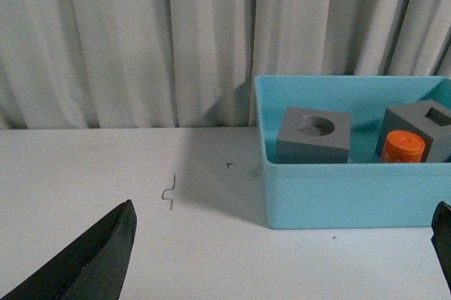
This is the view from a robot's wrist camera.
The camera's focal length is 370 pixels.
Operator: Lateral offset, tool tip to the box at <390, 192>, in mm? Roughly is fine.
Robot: right: 155
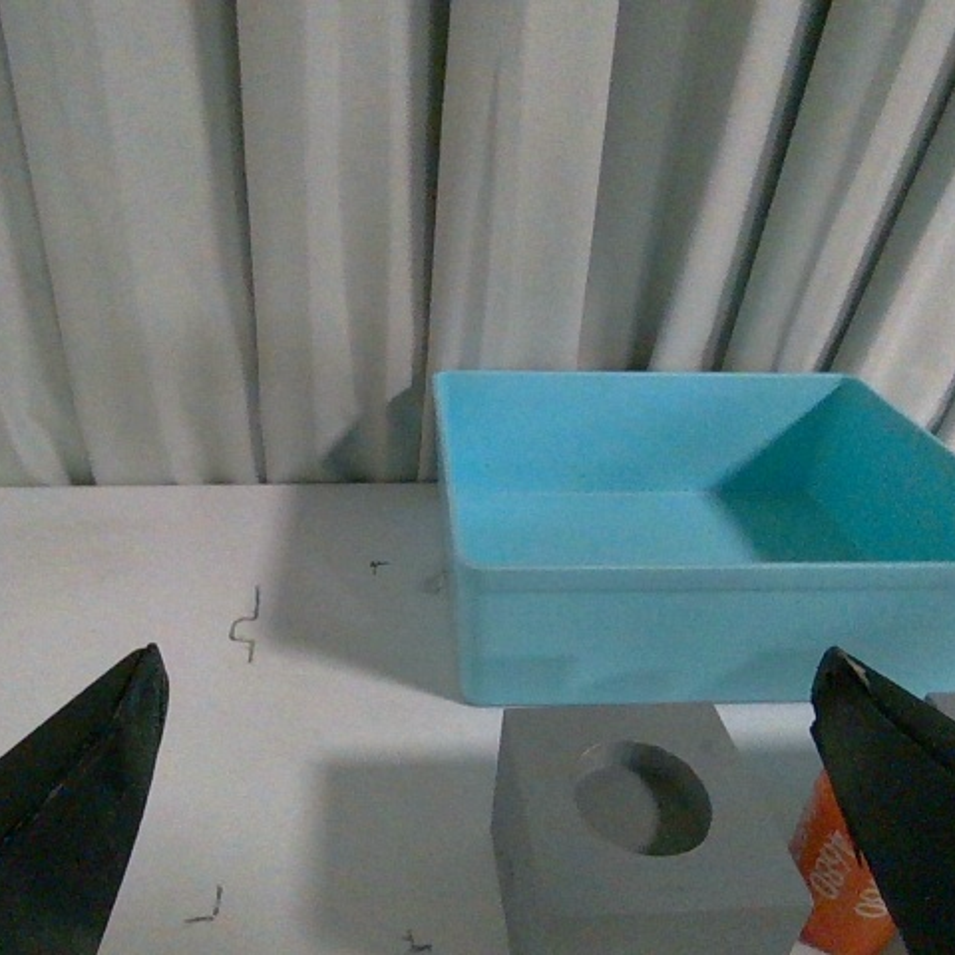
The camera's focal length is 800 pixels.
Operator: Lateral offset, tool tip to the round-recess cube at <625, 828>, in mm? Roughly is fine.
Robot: right: 76
